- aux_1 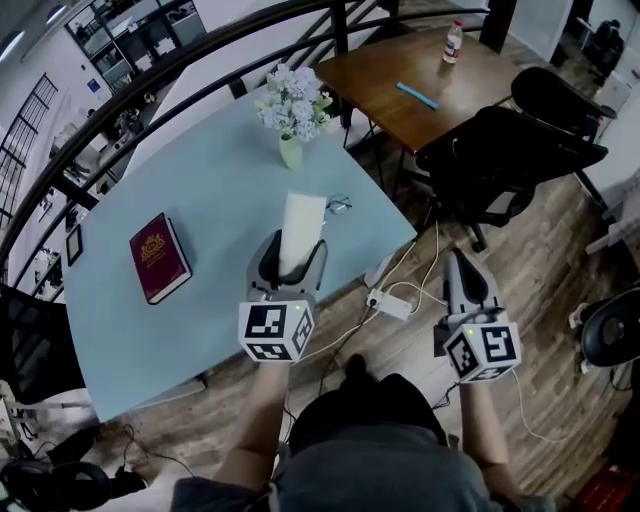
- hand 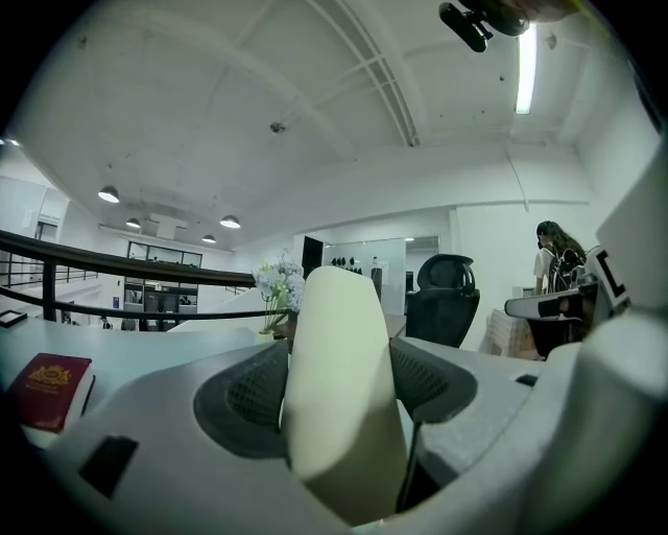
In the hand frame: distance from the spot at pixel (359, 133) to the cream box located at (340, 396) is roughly 3.3 metres
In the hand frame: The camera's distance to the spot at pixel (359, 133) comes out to 2.3 metres.
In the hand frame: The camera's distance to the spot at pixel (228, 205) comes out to 3.9 metres.
